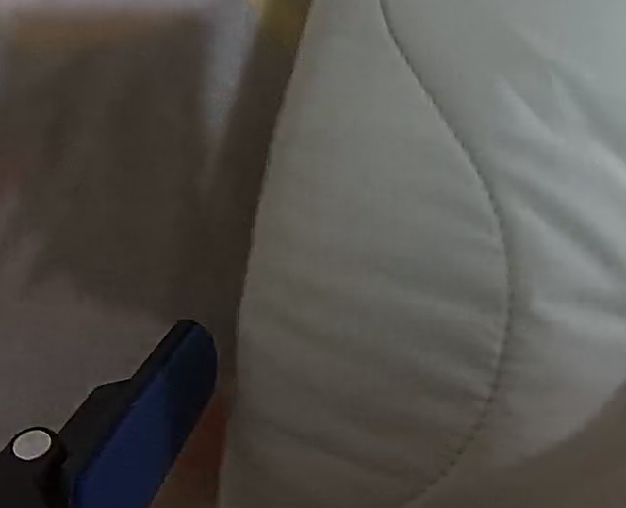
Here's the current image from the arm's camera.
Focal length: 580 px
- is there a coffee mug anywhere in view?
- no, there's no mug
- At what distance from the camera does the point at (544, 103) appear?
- 90 mm
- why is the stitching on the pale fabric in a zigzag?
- it isn't a zigzag, the stitching runs in a smooth curve.
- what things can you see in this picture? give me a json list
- ["pale quilted fabric", "black and blue gripper finger", "smooth greyish-brown surface"]
